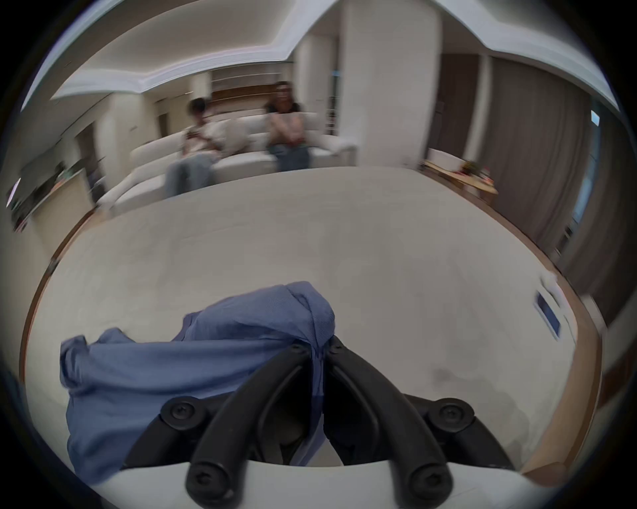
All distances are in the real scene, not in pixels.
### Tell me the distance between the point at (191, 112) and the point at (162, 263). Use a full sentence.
From the point at (191, 112) to the point at (162, 263) it is 72.0 in.

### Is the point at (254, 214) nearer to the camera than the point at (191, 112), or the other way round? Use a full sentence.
Measured from the camera, the closer of the point at (191, 112) and the point at (254, 214) is the point at (254, 214).

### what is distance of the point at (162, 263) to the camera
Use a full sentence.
The point at (162, 263) appears at a camera distance of 12.8 in.

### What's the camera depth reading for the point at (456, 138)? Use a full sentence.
By my estimate, the point at (456, 138) is 83.2 in from the camera.

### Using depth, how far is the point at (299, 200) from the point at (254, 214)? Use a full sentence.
Measured in 3D, the distance from the point at (299, 200) to the point at (254, 214) is 5.6 in.

